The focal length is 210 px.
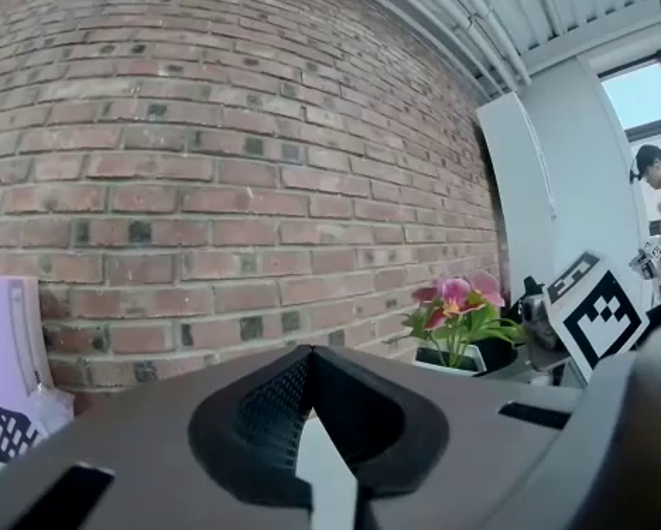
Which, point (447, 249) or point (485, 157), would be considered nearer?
point (447, 249)

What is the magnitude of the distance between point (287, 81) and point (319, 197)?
0.314 meters

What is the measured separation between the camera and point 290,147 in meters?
0.411

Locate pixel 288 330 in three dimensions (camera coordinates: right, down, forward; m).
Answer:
(-0.080, 0.128, 0.407)

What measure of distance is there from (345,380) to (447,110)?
1264 mm

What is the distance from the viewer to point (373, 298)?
1.716 ft

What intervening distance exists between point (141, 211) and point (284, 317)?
0.318 metres

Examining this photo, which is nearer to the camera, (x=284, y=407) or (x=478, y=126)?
(x=284, y=407)

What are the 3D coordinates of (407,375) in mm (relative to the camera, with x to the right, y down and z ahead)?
(32, 46, 83)

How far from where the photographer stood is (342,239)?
0.476 metres

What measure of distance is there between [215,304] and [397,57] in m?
1.152

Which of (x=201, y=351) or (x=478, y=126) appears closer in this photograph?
(x=201, y=351)

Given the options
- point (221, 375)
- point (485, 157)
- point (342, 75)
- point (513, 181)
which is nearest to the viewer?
point (221, 375)

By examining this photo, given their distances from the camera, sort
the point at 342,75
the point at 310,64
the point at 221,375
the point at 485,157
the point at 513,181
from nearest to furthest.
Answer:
the point at 221,375
the point at 310,64
the point at 342,75
the point at 513,181
the point at 485,157

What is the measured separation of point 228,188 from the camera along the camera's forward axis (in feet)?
1.133

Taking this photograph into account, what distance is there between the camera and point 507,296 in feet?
3.715

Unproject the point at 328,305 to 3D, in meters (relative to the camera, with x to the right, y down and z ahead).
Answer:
(-0.004, 0.088, 0.455)

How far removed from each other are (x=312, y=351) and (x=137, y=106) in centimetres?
50.1

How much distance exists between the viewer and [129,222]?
259mm

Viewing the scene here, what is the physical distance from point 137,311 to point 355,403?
0.370 meters

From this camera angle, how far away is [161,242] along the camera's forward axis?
0.290 meters

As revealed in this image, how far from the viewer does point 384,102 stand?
58.7 cm

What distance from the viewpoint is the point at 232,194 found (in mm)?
350
